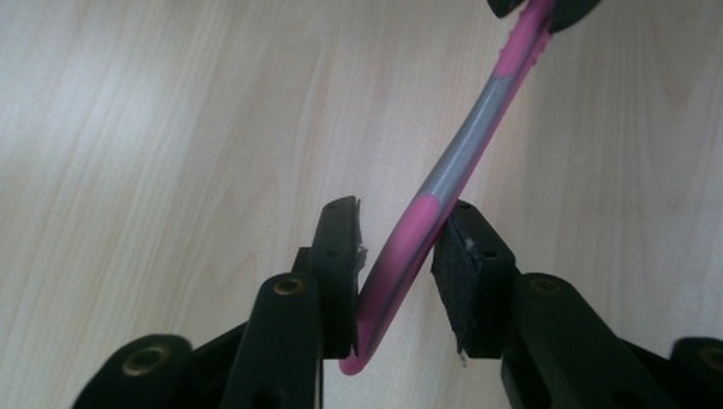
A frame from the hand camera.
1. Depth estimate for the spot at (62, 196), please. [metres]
~0.214 m.
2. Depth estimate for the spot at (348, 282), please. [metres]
~0.072 m.
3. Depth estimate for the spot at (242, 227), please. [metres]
~0.182 m.
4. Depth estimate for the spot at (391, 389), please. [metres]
~0.152 m.
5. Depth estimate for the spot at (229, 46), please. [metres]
~0.209 m.
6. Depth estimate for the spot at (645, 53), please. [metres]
~0.155 m.
